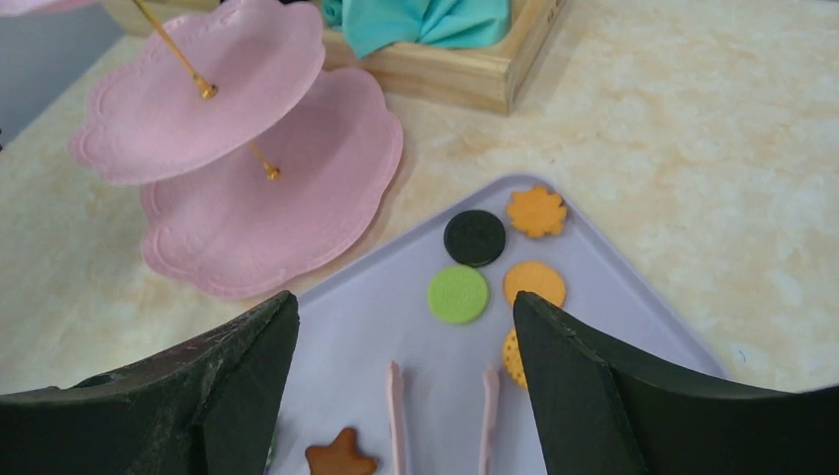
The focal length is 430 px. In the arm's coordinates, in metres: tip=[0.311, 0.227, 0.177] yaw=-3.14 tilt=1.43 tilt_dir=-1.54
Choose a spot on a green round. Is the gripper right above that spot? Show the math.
Green round: at (458, 293)
Spot straight below the gripper: (461, 397)
Error right in the picture ≈ 0.003 m
Error up in the picture ≈ 0.070 m
Picture right, in the arm's axes = (cos(yaw), sin(yaw)) = (cos(-3.14), sin(-3.14)) = (-1.000, -0.002)
Picture up, in the arm's axes = (-sin(yaw), cos(yaw)) = (0.002, -1.000)
Move = error right * picture right + error up * picture up = 0.003 * (-1.000, -0.002) + 0.070 * (0.002, -1.000) = (-0.003, -0.070) m
Goal = tip + move = (0.311, 0.227) + (-0.003, -0.070) = (0.308, 0.157) m
Distance to move = sqrt((-0.003)^2 + (-0.070)^2) = 0.070 m
Lined up (within 0.02 m)? 0.070 >= 0.02, so no
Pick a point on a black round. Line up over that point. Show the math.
Black round: at (474, 237)
Spot straight below the gripper: (461, 397)
Error right in the picture ≈ 0.017 m
Error up in the picture ≈ 0.111 m
Picture right, in the arm's axes = (cos(yaw), sin(yaw)) = (cos(-3.14), sin(-3.14)) = (-1.000, -0.002)
Picture up, in the arm's axes = (-sin(yaw), cos(yaw)) = (0.002, -1.000)
Move = error right * picture right + error up * picture up = 0.017 * (-1.000, -0.002) + 0.111 * (0.002, -1.000) = (-0.017, -0.111) m
Goal = tip + move = (0.311, 0.227) + (-0.017, -0.111) = (0.294, 0.116) m
Distance to move = sqrt((-0.017)^2 + (-0.111)^2) = 0.112 m
Already lined up (within 0.02 m)? 0.112 >= 0.02, so no
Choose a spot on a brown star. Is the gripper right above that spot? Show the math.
Brown star: at (340, 455)
Spot straight below the gripper: (461, 397)
Error right in the picture ≈ -0.077 m
Error up in the picture ≈ -0.034 m
Picture right, in the arm's axes = (cos(yaw), sin(yaw)) = (cos(-3.14), sin(-3.14)) = (-1.000, -0.002)
Picture up, in the arm's axes = (-sin(yaw), cos(yaw)) = (0.002, -1.000)
Move = error right * picture right + error up * picture up = -0.077 * (-1.000, -0.002) + (-0.034) * (0.002, -1.000) = (0.077, 0.034) m
Goal = tip + move = (0.311, 0.227) + (0.077, 0.034) = (0.388, 0.261) m
Distance to move = sqrt(0.077^2 + 0.034^2) = 0.084 m
Lined up (within 0.02 m)? 0.084 >= 0.02, so no
